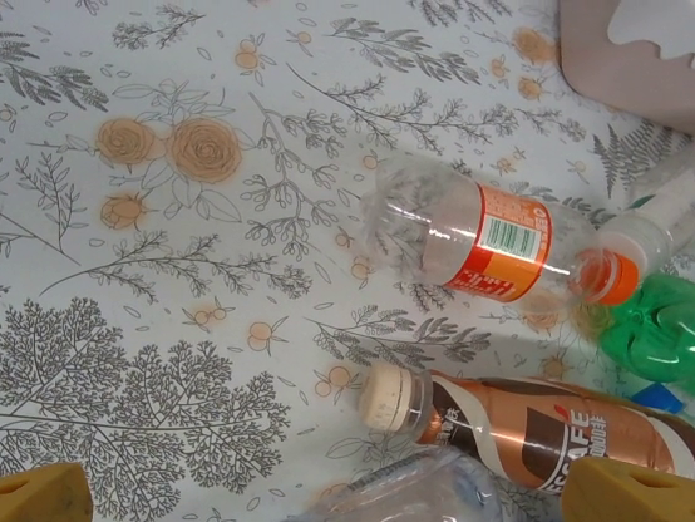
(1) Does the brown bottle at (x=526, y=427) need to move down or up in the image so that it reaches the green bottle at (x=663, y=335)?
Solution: up
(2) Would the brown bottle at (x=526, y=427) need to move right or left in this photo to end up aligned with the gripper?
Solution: left
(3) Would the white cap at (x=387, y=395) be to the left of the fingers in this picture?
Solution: no
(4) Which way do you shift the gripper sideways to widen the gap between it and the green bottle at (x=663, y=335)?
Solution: left
